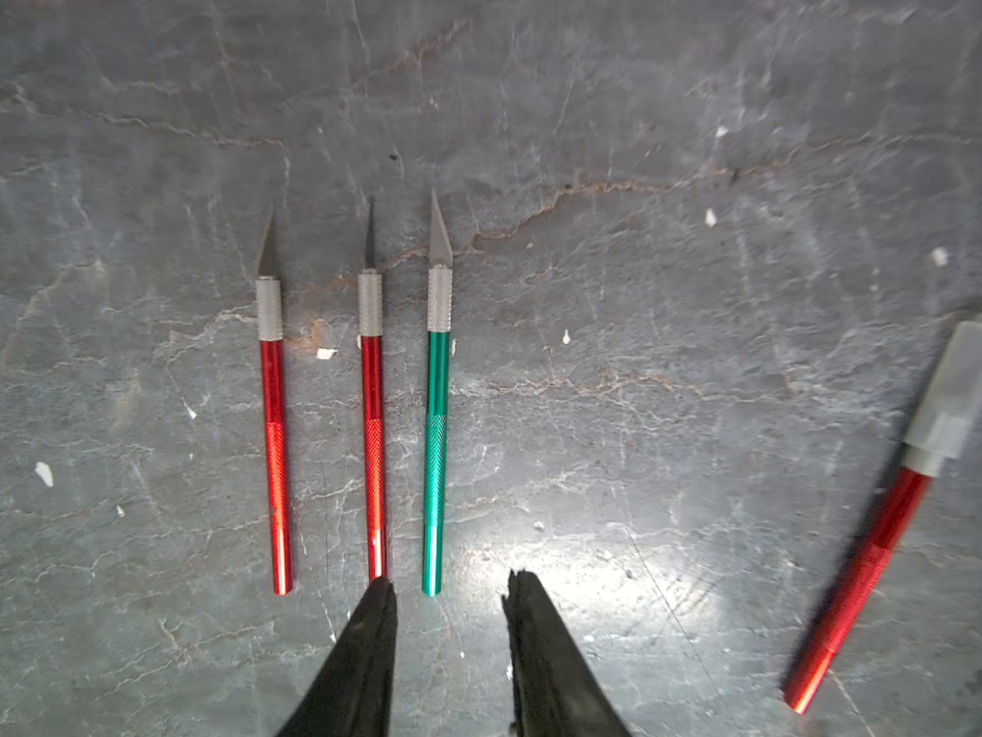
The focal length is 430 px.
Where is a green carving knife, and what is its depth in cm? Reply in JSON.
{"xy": [438, 239], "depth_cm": 14.3}
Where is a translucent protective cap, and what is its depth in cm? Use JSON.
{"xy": [929, 435], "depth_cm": 13.6}
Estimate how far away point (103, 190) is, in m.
0.15
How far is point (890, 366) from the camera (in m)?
0.14
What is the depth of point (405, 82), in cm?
13.8
